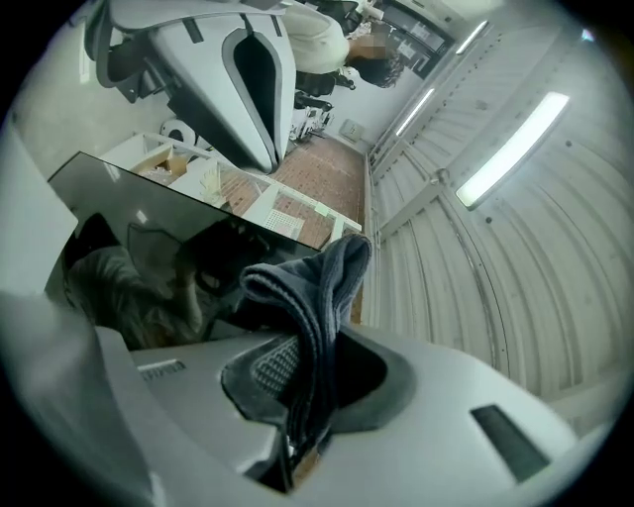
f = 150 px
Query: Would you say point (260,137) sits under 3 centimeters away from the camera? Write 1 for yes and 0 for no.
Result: 0
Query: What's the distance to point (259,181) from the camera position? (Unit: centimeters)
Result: 80.0 centimeters
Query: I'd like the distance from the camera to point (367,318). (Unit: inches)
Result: 52.4 inches
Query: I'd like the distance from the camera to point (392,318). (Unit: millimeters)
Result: 1337 millimeters
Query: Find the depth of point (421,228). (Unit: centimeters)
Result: 150.9 centimeters
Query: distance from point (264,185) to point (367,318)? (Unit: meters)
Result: 1.399 meters
